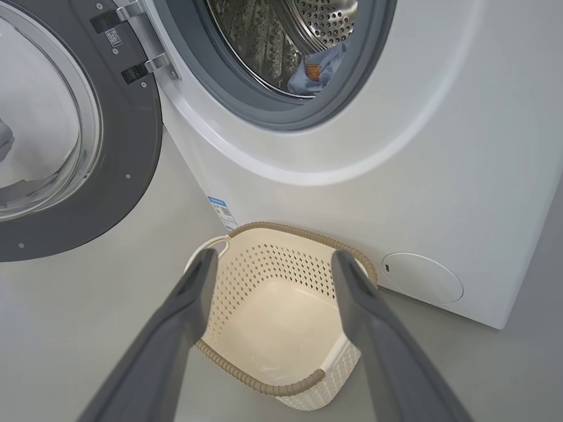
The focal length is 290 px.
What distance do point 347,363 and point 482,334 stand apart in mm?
179

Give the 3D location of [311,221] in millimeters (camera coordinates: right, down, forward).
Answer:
(45, 16, 444)

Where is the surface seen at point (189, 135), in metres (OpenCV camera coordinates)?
(-0.168, -0.137, 0.515)

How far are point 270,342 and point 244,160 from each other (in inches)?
11.81

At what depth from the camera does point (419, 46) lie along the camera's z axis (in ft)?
0.736

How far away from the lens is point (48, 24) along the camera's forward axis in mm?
330

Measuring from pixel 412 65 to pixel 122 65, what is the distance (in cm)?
37.9

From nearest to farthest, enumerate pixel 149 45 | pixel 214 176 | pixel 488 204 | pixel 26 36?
1. pixel 488 204
2. pixel 26 36
3. pixel 149 45
4. pixel 214 176

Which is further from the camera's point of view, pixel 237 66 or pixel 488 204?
pixel 237 66

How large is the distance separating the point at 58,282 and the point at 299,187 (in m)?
0.802

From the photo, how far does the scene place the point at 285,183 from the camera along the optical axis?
16.76 inches

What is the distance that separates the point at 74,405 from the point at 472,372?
1.997 feet

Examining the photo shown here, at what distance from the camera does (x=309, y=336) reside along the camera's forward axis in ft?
1.516

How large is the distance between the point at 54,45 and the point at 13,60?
0.165 ft

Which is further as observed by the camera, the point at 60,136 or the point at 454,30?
the point at 60,136

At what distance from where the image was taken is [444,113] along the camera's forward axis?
0.228 meters

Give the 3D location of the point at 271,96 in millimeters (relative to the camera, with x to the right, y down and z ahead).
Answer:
(-15, -167, 419)

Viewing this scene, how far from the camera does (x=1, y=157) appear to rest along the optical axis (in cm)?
35.1

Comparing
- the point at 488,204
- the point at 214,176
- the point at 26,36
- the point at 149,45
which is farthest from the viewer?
the point at 214,176

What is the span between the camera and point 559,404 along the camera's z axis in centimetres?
29.2

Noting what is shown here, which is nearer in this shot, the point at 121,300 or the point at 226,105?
the point at 226,105

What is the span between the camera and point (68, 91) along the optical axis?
36.0cm

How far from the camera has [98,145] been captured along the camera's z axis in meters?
0.411
